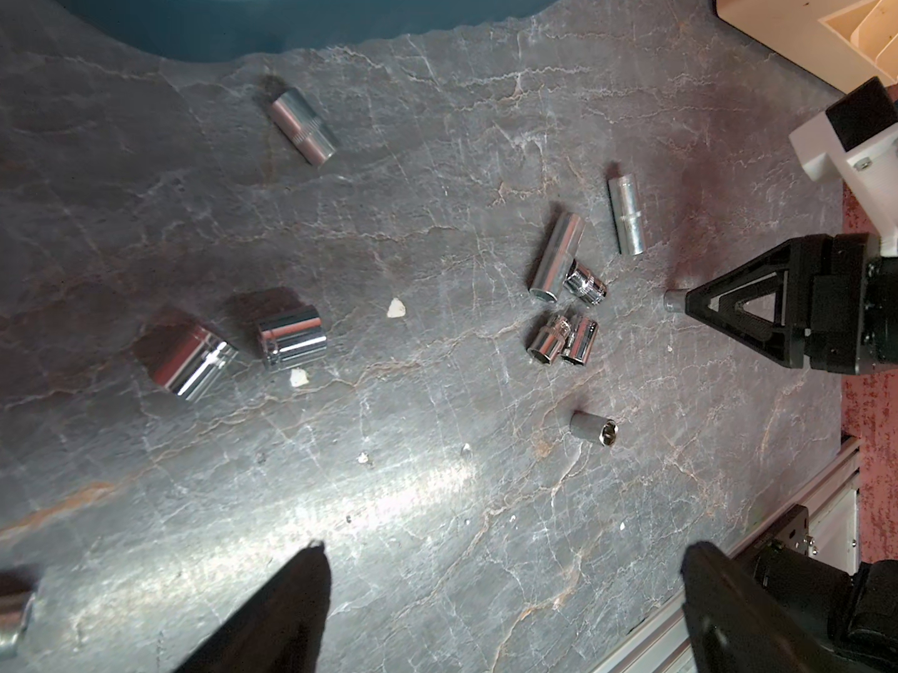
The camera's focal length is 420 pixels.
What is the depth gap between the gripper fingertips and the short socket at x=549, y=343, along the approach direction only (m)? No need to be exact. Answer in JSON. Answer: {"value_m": 0.14}
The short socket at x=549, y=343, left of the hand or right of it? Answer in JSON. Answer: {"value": "right"}
